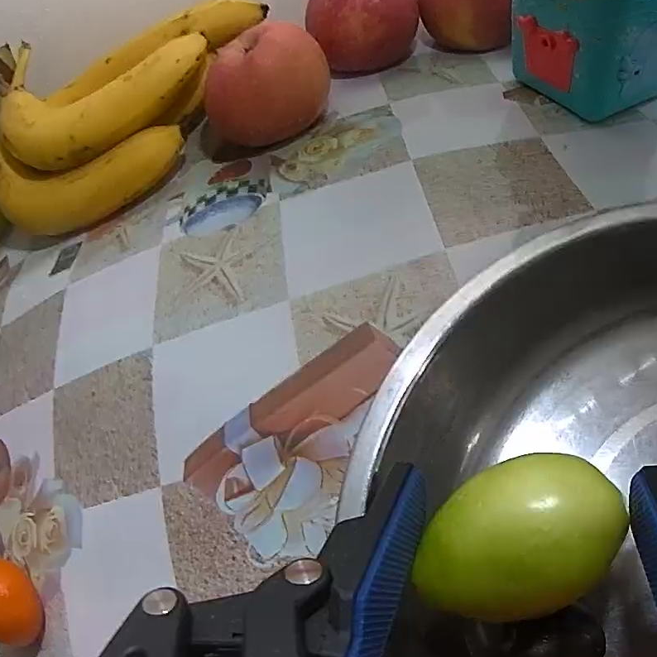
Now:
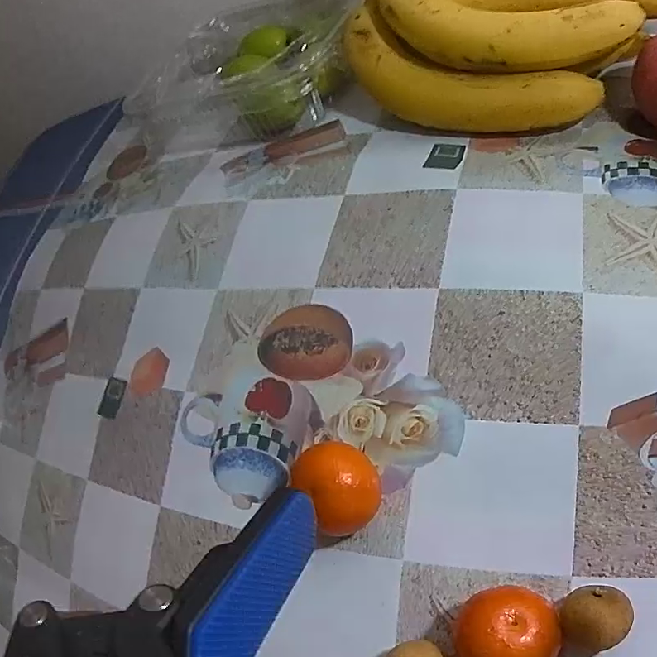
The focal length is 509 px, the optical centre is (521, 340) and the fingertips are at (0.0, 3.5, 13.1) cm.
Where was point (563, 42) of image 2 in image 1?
[127, 104]
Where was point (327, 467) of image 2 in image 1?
out of view
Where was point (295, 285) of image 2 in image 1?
out of view
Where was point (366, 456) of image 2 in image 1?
[27, 568]
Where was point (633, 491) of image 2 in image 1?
[219, 542]
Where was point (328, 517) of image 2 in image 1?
out of view
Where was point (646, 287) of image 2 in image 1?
[209, 315]
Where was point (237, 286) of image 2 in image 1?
out of view
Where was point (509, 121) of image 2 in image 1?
[105, 202]
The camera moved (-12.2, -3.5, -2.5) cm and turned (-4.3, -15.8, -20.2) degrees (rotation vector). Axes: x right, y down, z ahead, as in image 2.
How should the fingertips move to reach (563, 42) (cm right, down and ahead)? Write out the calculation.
Same point in image 1: (127, 104)
Lens distortion: too large to triangulate
Depth by eye ~ 24.9 cm
Right of the camera ~ 2.4 cm
Down from the camera ~ -16.7 cm
Offset = (right, down, depth) - fingertips = (2.4, -16.7, 24.9) - (0.0, 3.5, 13.1) = (2.4, -20.2, 11.8) cm
Would the fingertips close on that exact spot? no
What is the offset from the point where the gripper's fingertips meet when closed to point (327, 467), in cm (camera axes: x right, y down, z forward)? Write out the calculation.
Same point in image 1: out of view, so can't triangulate
Depth by eye ~ 17.5 cm
Right of the camera ~ -7.2 cm
Down from the camera ~ 4.7 cm
Offset = (right, down, depth) - fingertips = (-7.2, 4.7, 17.5) - (0.0, 3.5, 13.1) = (-7.2, 1.2, 4.4) cm
Would the fingertips close on that exact spot? no
